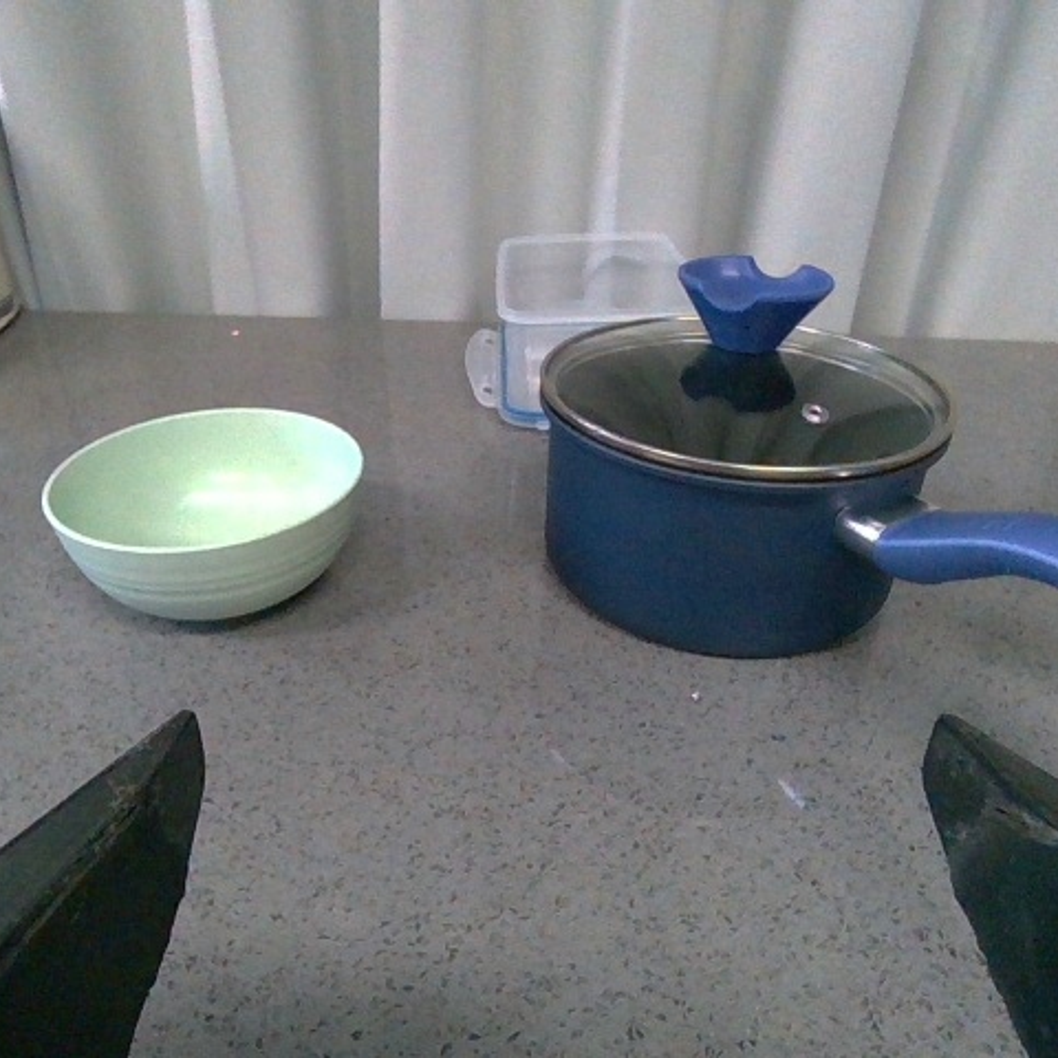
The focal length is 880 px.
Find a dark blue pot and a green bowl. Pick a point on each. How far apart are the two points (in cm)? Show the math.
Dark blue pot: pixel (743, 488), depth ≈ 31.2 cm
Green bowl: pixel (203, 508), depth ≈ 43.6 cm
Difference across the image ≈ 23.1 cm
Depth difference = 43.6 − 31.2 = 12.4 cm
Straight-line distance = √(difference across the image² + depth difference²) = √(23.1² + 12.4²) = 26.2 cm
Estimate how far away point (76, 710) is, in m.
0.335
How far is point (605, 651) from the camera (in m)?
0.365
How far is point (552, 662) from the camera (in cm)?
35.8
